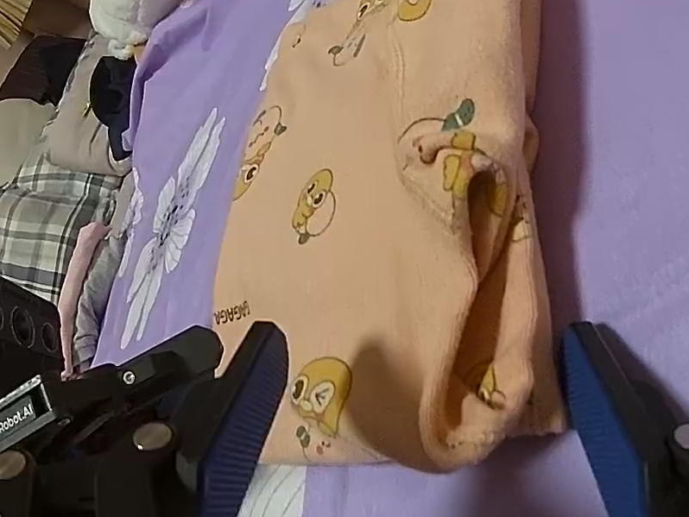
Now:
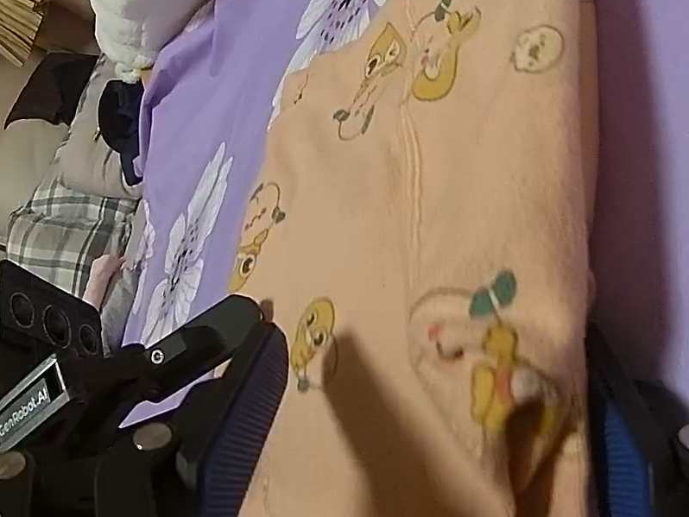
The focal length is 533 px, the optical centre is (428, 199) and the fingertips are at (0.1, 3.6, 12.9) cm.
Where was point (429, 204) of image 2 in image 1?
[411, 79]
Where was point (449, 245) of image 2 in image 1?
[425, 90]
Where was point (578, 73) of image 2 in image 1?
out of view
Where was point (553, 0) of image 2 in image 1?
out of view
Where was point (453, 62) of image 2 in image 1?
out of view
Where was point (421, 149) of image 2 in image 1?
[405, 54]
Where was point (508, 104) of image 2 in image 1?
out of view
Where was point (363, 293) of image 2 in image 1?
[356, 154]
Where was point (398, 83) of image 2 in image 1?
[385, 14]
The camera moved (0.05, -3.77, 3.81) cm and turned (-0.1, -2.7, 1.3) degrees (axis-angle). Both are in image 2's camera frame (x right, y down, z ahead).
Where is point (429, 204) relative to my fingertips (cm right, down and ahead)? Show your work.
Match in image 1: (411, 79)
Lens distortion: small
With the camera's turn undone = (411, 79) rotated by (0.1, 2.7, -1.3) degrees = (433, 78)
Disparity in y = 78 - 204 = -126 px
Pixels from centre = 78 - 199 = -121 px
Depth = (focal length * move down - pixels from centre * move ahead) / disparity = (533 * (-3.77) - (-121) * 3.81) / (-126) = (-2009.41 - (-461.01)) / (-126) = -1548.4 / (-126) = 12.3 cm
Right of the camera = (x - centre x) * depth / focal length = (429 - 428) * 12.3 / 533 = 0.0 cm
Down from the camera = (y - centre y) * depth / focal length = (204 - 199) * 12.3 / 533 = 0.1 cm
From the fingertips = (right, down, depth) - fingertips = (0.0, 0.1, 12.3) - (0.1, 3.6, 12.9) = (-0.1, -3.5, -0.6) cm
Between the fingers? no
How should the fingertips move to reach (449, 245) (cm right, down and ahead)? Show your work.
Match in image 1: (425, 90)
Lens distortion: small
With the camera's turn undone = (425, 90) rotated by (0.1, 2.7, -1.3) degrees = (448, 89)
Disparity in y = 89 - 245 = -156 px
Pixels from centre = 89 - 199 = -110 px
Depth = (focal length * move down - pixels from centre * move ahead) / disparity = (533 * (-3.77) - (-110) * 3.81) / (-156) = (-2009.41 - (-419.1)) / (-156) = -1590.31 / (-156) = 10.2 cm
Right of the camera = (x - centre x) * depth / focal length = (449 - 428) * 10.2 / 533 = 0.4 cm
Down from the camera = (y - centre y) * depth / focal length = (245 - 199) * 10.2 / 533 = 0.9 cm
From the fingertips = (right, down, depth) - fingertips = (0.4, 0.9, 10.2) - (0.1, 3.6, 12.9) = (0.3, -2.7, -2.7) cm
Between the fingers? no
